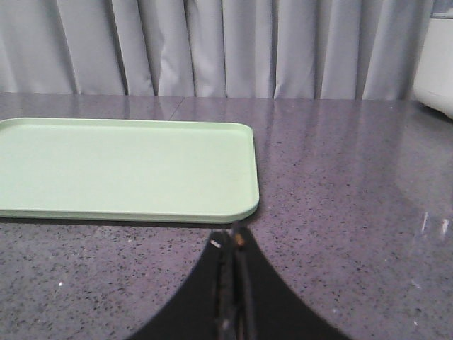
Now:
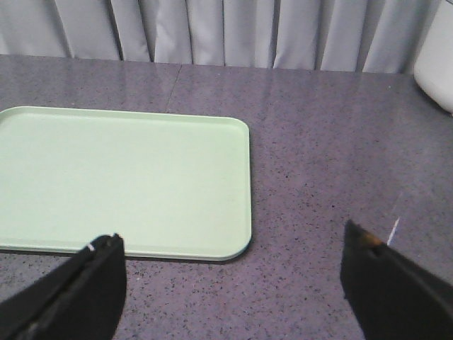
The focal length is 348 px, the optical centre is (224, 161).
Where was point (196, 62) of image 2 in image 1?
[198, 95]
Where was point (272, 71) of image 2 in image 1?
[273, 100]
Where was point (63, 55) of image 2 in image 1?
[69, 91]
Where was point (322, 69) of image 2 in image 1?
[322, 97]
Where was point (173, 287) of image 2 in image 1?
[170, 247]
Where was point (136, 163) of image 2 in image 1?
[135, 156]
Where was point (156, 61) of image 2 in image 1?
[160, 94]
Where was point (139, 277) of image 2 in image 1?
[130, 239]
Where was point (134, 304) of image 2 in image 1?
[123, 261]
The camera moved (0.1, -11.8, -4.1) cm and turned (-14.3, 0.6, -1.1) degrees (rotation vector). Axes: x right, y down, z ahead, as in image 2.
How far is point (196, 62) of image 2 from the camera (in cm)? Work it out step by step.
Same point in image 1: (198, 95)
Lens distortion: small
With the camera's turn undone = (198, 95) rotated by (14.3, -0.6, 1.1) degrees = (194, -2)
Disparity in y = -2 - 62 = -64 px
Pixels from centre = -2 - 161 = -163 px
Depth = (focal length × move down - pixels from centre × move ahead) / disparity = (348 × (-11.8) - (-163) × (-4.1)) / (-64) = (-4106.4 - 668.3) / (-64) = -4774.7 / (-64) = 74.6 cm
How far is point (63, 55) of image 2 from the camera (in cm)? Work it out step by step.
Same point in image 1: (69, 91)
Lens distortion: small
With the camera's turn undone = (69, 91) rotated by (14.3, -0.6, 1.1) degrees = (53, -10)
Disparity in y = -10 - 55 = -65 px
Pixels from centre = -10 - 161 = -171 px
Depth = (focal length × move down - pixels from centre × move ahead) / disparity = (348 × (-11.8) - (-171) × (-4.1)) / (-65) = (-4106.4 - 701.1) / (-65) = -4807.5 / (-65) = 74.0 cm
